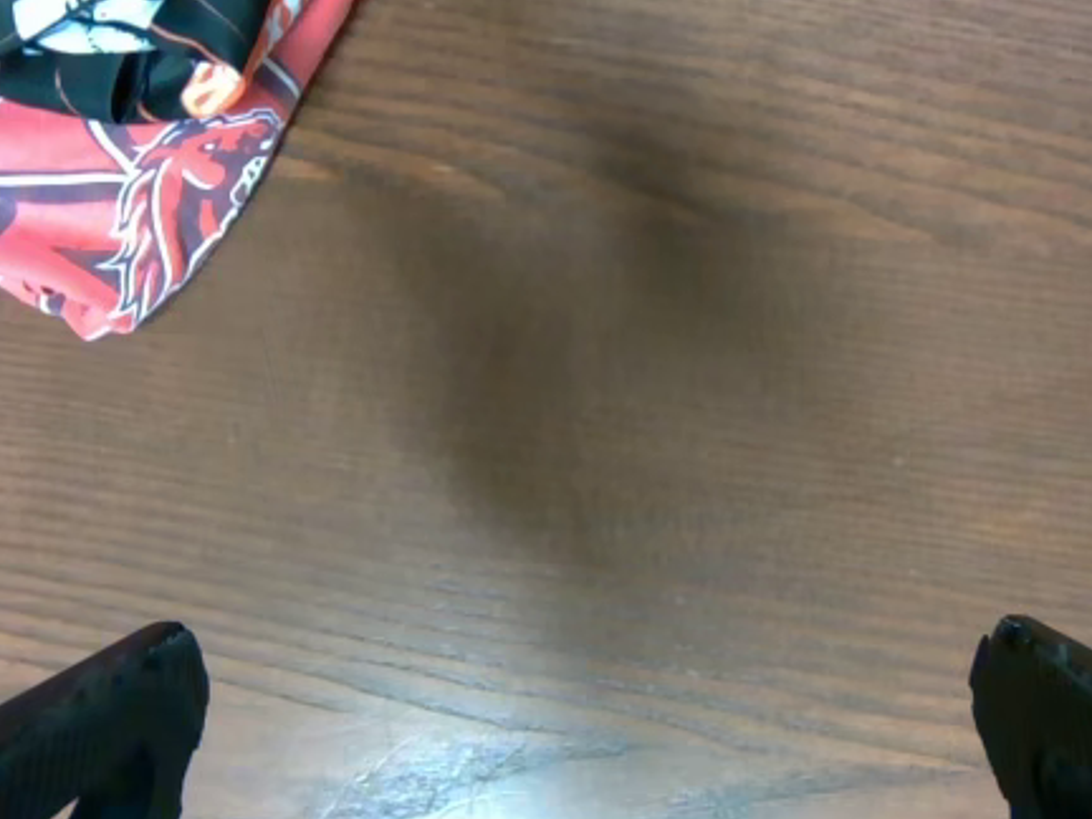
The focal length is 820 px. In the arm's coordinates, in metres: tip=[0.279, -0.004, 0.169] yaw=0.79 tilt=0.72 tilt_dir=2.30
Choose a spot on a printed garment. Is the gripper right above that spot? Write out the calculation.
Printed garment: at (72, 206)
Where the gripper would land: (556, 618)
Error right in the picture ≈ -0.163 m
Error up in the picture ≈ 0.129 m
Picture right, in the arm's axes = (cos(yaw), sin(yaw)) = (cos(0.79), sin(0.79)) = (0.704, 0.710)
Picture up, in the arm's axes = (-sin(yaw), cos(yaw)) = (-0.710, 0.704)
Move = error right × picture right + error up × picture up = -0.163 × (0.704, 0.710) + 0.129 × (-0.710, 0.704) = (-0.206, -0.025) m
Goal = tip + move = (0.279, -0.004) + (-0.206, -0.025) = (0.073, -0.029) m
Length of the move = √((-0.206)² + (-0.025)²) = 0.208 m
Lined up (within 0.02 m)? 0.208 ≥ 0.02, so no
